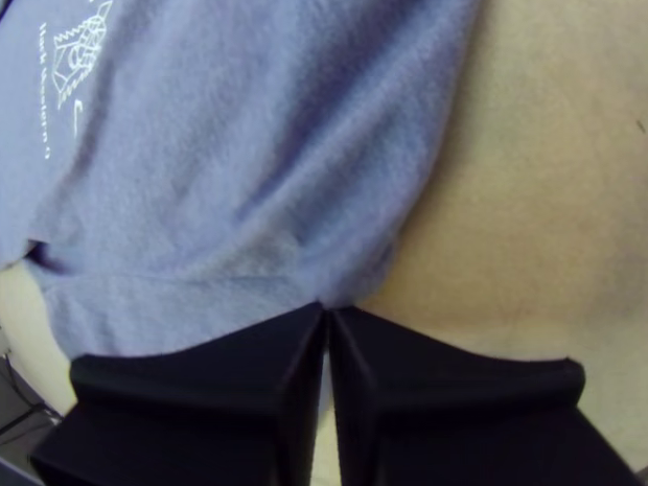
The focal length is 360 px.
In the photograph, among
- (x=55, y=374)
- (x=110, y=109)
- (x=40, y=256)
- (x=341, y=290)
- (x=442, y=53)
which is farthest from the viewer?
(x=55, y=374)

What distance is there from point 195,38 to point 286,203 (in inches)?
2.50

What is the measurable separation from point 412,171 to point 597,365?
0.09m

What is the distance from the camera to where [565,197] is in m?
0.08

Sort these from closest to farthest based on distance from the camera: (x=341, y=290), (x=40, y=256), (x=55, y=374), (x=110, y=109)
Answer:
(x=341, y=290)
(x=110, y=109)
(x=40, y=256)
(x=55, y=374)

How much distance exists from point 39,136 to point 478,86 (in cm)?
22.6

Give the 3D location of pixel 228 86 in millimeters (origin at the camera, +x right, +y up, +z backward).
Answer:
(-30, 48, -100)

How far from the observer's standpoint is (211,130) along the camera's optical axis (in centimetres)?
10.7

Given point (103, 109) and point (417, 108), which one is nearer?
point (417, 108)

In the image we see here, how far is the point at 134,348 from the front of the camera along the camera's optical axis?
164mm

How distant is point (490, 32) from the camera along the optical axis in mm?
71

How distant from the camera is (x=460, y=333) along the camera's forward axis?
0.330 feet

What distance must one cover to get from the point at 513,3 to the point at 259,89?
0.07 metres

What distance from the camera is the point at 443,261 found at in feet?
0.31

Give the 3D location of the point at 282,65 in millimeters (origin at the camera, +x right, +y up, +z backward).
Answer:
(-11, 48, -89)

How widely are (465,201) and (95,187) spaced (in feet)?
0.50

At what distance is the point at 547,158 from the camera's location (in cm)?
7.6

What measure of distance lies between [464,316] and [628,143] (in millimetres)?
68

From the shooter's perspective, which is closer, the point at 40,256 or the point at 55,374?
the point at 40,256

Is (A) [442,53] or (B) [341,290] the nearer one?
(A) [442,53]

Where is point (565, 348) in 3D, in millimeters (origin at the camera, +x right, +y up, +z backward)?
(74, -34, -89)

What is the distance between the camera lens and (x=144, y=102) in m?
0.11

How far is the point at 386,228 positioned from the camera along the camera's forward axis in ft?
0.31
